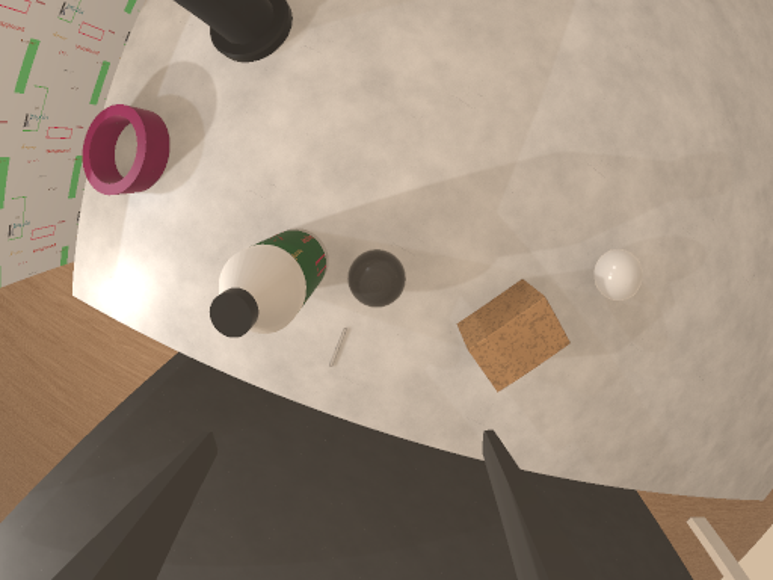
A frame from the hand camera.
Input: sideways and vertical correction to aim the gripper at the surface at (417,0)?
Output: Right: 1.8 inches, up: 11.6 inches
Input: sideways and vertical correction to aim the gripper at the ball at pixel (376,278)?
Output: Right: 0.2 inches, up: 0.2 inches
Input: sideways and vertical correction to aim the gripper at the ball at pixel (618,275)?
Output: Right: 9.9 inches, up: 0.4 inches
Input: sideways and vertical correction to aim the gripper at the bottle?
Output: Left: 2.6 inches, up: 0.8 inches
Input: sideways and vertical correction to aim the gripper at the roll of tape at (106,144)?
Output: Left: 12.6 inches, up: 6.4 inches
